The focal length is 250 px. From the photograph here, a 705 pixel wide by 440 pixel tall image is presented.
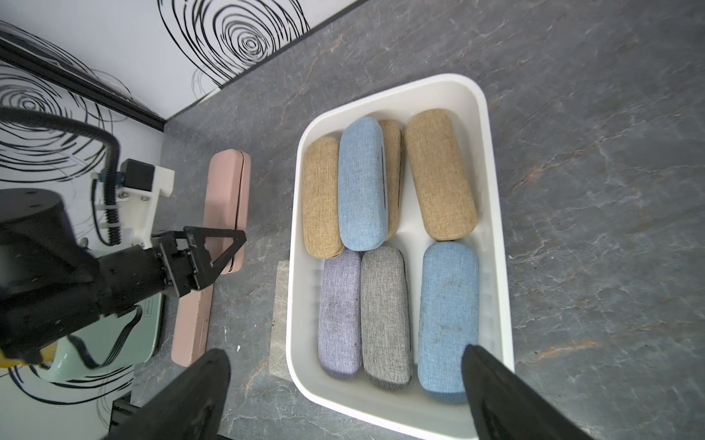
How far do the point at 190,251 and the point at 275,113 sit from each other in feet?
1.129

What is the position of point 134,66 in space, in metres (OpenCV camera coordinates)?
(-0.539, -0.365, 0.628)

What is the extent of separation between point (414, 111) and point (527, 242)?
203 mm

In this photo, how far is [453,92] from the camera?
287mm

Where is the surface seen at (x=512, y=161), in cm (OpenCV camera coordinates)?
(20.1, -6.5, 29.7)

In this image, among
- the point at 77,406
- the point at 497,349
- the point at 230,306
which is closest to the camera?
the point at 497,349

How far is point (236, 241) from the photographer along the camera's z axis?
0.330 meters

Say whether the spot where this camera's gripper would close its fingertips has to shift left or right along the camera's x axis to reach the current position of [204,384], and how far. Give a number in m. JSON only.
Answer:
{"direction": "left", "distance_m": 0.046}

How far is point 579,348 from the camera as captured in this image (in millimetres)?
242

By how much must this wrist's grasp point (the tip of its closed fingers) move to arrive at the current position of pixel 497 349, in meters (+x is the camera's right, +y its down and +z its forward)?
(0.143, 0.064, 0.137)

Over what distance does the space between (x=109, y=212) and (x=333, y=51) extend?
1.392 ft

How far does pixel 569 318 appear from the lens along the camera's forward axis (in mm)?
250

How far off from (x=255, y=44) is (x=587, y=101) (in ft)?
2.051

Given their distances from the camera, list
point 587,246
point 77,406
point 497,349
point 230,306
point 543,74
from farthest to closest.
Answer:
point 77,406 > point 230,306 > point 543,74 > point 587,246 > point 497,349

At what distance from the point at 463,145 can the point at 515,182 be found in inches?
2.87

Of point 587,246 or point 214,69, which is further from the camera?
point 214,69

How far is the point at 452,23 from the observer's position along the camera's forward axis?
1.197 ft

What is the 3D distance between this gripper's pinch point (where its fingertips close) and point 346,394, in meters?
0.240

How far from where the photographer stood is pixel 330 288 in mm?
338

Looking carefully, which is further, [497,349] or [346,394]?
[346,394]

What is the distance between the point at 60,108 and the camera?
60.3cm

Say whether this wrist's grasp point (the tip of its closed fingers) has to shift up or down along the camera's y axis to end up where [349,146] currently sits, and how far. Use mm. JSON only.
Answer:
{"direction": "up", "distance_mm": 138}

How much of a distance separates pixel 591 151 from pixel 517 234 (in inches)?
4.28

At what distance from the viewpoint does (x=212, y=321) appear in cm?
49.6

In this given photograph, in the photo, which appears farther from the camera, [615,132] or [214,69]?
[214,69]

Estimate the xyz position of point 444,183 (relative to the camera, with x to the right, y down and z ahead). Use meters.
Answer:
(0.116, -0.039, 0.290)

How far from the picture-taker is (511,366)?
209 mm
